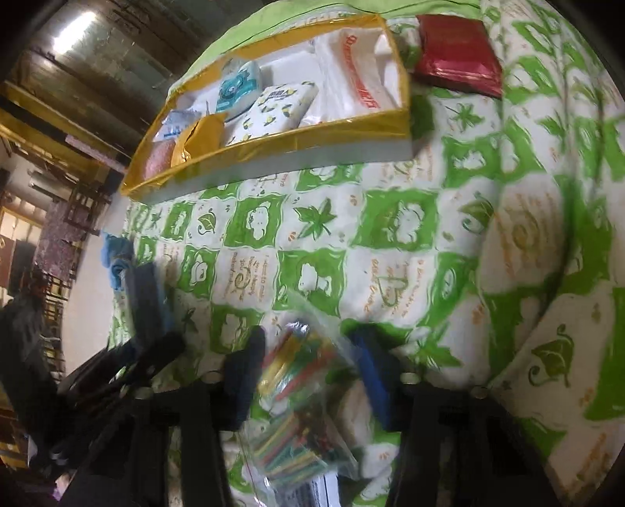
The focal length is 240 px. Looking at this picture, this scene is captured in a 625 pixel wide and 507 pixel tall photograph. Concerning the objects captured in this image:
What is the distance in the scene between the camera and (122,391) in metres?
0.100

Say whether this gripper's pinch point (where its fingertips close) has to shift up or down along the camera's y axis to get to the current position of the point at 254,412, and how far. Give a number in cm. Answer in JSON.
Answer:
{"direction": "down", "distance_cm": 5.4}

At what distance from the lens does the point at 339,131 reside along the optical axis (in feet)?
0.350

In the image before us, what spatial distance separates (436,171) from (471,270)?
6.0 centimetres

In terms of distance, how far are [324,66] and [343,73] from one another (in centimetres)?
1.5

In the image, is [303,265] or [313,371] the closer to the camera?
[313,371]

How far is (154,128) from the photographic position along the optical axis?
0.230 metres

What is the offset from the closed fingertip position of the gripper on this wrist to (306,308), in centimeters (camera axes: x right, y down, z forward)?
(-0.3, -1.5, 0.0)

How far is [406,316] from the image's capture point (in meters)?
0.105

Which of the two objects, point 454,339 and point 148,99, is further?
point 148,99

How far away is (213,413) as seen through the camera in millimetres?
65

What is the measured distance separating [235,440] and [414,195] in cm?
19.1

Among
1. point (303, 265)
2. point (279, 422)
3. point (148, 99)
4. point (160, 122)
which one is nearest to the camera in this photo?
point (279, 422)

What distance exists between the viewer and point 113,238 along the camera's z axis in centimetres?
21.0

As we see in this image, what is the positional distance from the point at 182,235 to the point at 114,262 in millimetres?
104

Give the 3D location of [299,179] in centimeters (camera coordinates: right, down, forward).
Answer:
(-0.7, -6.0, 15.1)

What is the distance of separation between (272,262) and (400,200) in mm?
83

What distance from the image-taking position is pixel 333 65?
4.48 inches

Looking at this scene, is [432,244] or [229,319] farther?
[229,319]

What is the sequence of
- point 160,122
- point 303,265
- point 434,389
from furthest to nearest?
point 160,122 > point 303,265 > point 434,389

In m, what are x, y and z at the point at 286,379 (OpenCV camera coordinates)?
(-0.012, 0.057, 0.115)

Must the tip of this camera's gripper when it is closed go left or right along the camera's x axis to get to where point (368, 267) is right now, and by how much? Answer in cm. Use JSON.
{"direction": "right", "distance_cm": 2.9}

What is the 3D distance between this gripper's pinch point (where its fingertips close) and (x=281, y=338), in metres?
0.016

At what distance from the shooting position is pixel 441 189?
11.1 centimetres

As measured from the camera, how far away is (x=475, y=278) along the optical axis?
77 millimetres

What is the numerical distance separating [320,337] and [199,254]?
0.115m

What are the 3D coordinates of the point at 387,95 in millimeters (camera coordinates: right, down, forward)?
(54, -120, 127)
